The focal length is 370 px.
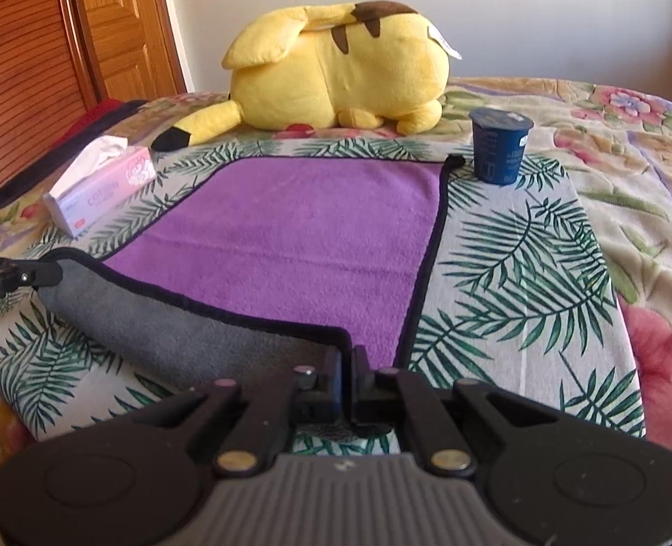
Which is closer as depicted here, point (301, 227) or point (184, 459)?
point (184, 459)

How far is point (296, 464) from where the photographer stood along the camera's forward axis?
0.056 m

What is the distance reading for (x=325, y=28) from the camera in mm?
504

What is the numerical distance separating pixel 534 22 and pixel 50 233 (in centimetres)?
162.9

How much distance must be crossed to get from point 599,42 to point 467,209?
4.663 ft

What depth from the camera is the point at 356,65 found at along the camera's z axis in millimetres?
498

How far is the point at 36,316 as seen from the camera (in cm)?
27.2

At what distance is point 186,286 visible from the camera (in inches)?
10.73

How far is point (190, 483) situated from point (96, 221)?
470 millimetres

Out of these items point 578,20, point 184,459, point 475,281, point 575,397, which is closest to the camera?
point 184,459

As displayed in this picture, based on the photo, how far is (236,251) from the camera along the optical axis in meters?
0.299

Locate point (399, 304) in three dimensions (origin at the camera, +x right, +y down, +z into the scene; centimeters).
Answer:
(4.1, 2.0, 23.1)

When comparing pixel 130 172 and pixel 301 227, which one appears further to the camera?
pixel 130 172

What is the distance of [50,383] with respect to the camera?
205 mm

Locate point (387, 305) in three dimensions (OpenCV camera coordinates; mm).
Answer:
(33, 21, 233)

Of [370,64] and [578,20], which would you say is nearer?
[370,64]

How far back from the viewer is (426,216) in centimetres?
30.3

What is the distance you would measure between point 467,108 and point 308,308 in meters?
0.530

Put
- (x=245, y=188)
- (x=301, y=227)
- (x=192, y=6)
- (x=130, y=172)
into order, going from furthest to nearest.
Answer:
(x=192, y=6)
(x=130, y=172)
(x=245, y=188)
(x=301, y=227)

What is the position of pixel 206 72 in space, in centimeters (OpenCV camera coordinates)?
(-70.4, -107.2, 165.2)

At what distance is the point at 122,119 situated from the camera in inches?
30.08

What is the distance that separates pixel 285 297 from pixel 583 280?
221mm

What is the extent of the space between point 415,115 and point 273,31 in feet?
0.888
